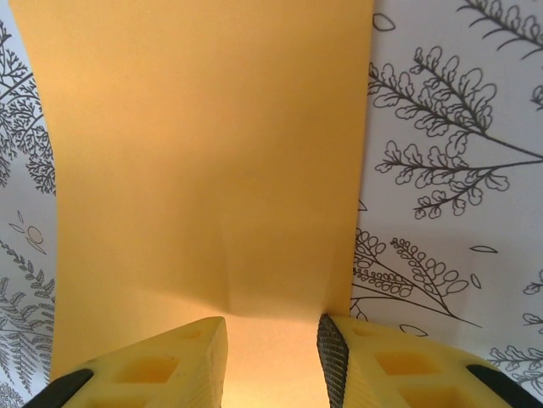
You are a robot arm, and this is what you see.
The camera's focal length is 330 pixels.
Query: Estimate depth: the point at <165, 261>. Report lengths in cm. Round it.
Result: 10cm
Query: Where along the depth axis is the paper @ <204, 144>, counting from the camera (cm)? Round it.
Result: 8cm
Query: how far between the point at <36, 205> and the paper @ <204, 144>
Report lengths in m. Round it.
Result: 0.08m
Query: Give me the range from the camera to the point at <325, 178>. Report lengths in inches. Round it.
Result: 3in
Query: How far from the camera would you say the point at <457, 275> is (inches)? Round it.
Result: 3in
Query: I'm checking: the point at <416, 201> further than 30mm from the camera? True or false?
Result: True
